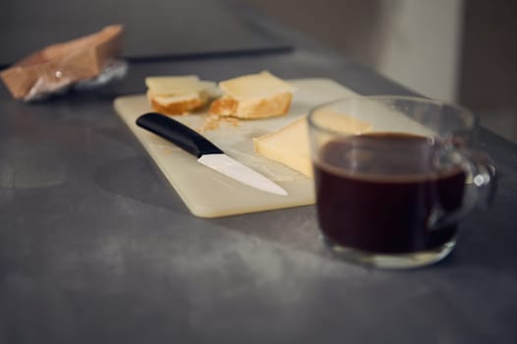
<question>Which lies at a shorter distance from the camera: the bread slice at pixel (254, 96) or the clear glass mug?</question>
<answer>The clear glass mug.</answer>
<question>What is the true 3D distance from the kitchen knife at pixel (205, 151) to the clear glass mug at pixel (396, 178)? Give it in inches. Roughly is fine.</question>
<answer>About 9 inches.</answer>
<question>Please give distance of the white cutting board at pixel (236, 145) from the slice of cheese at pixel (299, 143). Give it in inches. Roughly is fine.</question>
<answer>About 3 inches.</answer>
